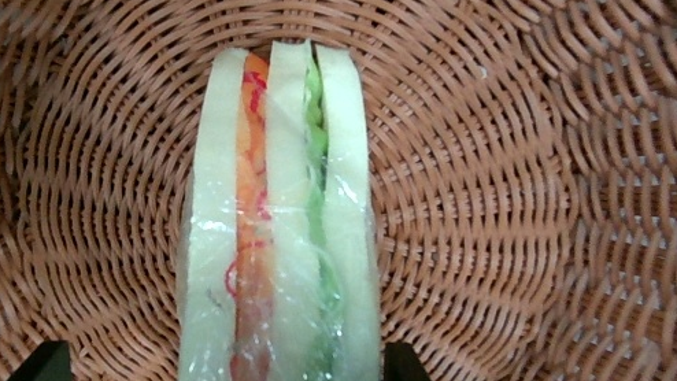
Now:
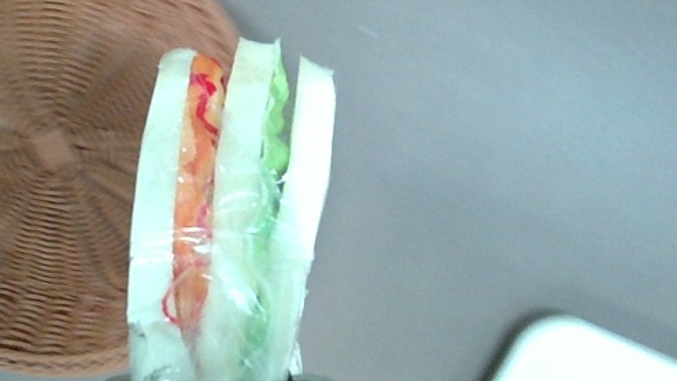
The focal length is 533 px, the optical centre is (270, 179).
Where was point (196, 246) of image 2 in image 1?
moved
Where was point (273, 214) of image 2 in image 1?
moved
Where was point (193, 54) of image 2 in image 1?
moved
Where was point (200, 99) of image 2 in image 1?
moved
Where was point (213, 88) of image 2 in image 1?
moved
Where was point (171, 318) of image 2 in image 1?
moved
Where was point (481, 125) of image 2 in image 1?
out of view
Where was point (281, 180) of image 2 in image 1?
moved
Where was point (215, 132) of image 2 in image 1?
moved
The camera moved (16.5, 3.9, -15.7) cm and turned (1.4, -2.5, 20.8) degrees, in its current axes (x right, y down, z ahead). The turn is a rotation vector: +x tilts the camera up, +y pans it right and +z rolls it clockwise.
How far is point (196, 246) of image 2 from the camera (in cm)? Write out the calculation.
In image 1: it moved, so can't triangulate
Depth by eye ~ 11.0 cm
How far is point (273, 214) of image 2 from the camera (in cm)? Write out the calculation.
In image 1: it moved, so can't triangulate
Depth by eye ~ 11.7 cm
